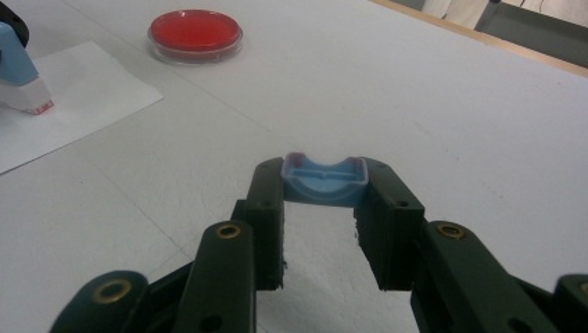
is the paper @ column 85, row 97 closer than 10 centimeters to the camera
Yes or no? No
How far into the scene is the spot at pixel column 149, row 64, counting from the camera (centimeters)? 24.2
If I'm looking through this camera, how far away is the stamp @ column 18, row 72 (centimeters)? 16.8
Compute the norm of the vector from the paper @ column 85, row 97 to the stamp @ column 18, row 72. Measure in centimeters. 4.0
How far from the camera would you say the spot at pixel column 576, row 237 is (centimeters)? 16.9
